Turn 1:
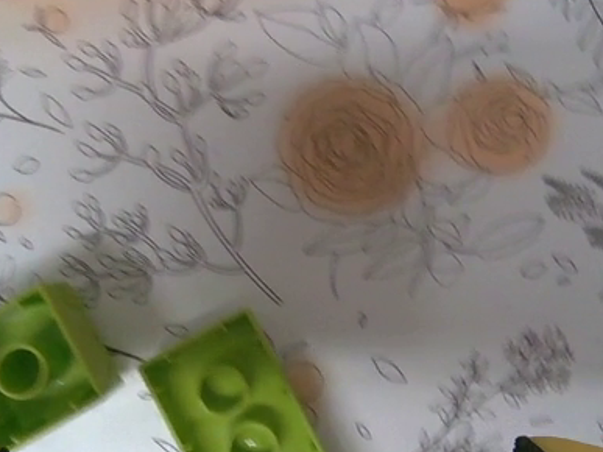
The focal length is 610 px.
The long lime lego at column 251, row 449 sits 153 mm from the camera.
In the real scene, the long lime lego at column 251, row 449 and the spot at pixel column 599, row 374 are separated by 95 mm, point to point.
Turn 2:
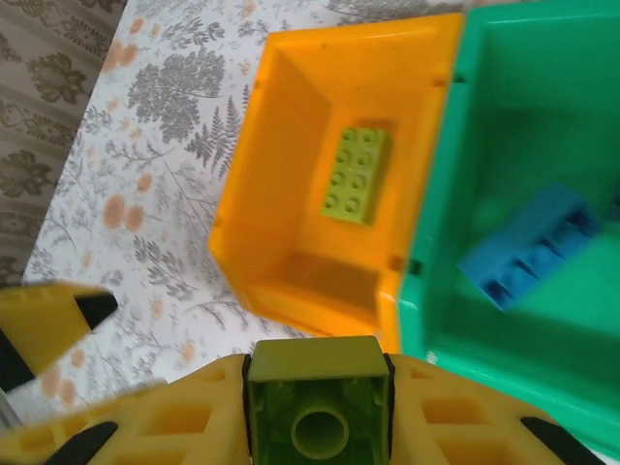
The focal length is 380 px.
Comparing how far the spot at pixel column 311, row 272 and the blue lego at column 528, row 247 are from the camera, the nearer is the blue lego at column 528, row 247.
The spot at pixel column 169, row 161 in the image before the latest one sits 166 mm from the camera.
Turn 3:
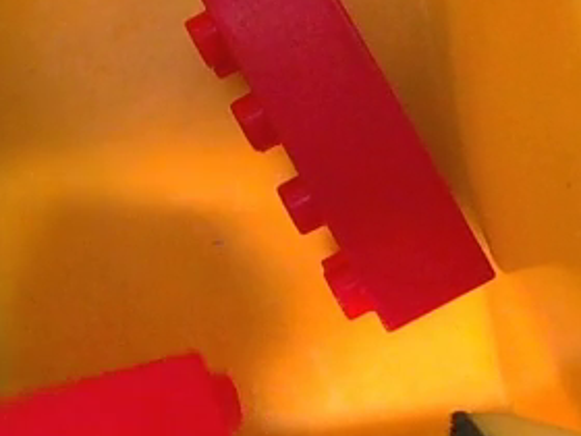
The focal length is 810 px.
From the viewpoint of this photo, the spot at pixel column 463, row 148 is 151 mm away.
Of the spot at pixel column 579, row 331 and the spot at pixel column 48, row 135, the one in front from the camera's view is the spot at pixel column 579, row 331.
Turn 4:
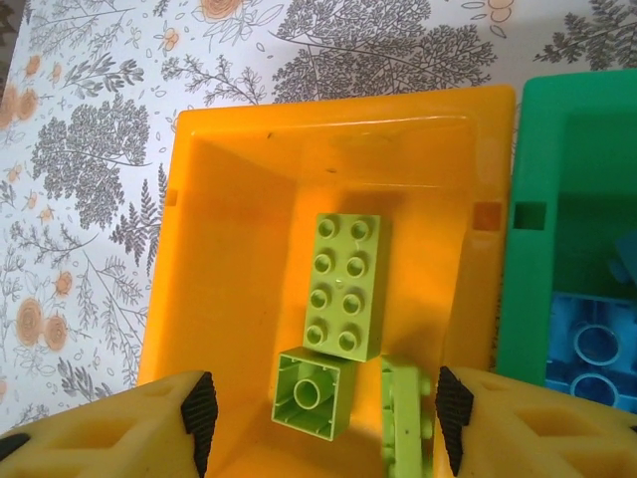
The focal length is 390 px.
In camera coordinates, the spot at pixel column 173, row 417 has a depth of 70 mm.
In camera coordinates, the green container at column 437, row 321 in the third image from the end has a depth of 195 mm.
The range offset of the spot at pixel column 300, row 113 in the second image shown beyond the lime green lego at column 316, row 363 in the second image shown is 182 mm.
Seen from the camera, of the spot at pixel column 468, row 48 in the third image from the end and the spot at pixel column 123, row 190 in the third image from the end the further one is the spot at pixel column 123, row 190 in the third image from the end.
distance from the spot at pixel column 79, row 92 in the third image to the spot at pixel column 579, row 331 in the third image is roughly 101 mm
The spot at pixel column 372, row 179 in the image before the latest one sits 130 mm from the camera.
